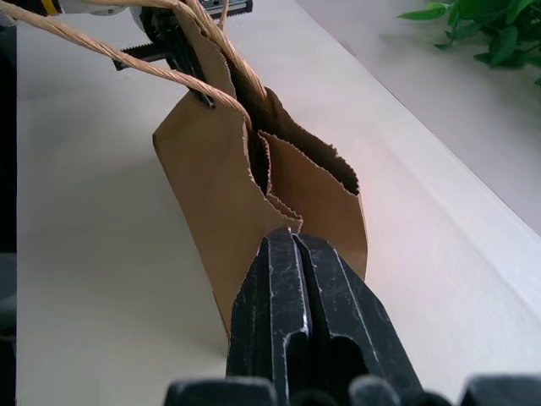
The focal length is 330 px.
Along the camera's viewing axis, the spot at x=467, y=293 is 23.0 cm out.
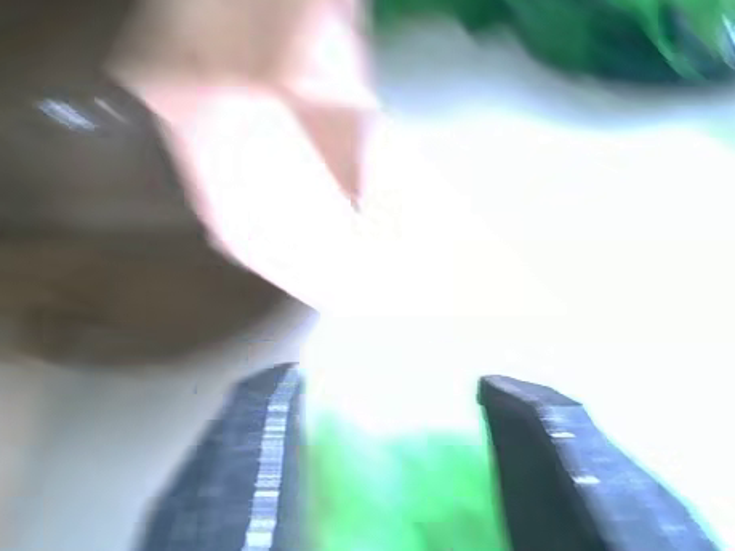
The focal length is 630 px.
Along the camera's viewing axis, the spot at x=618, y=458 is 7.0 cm out.
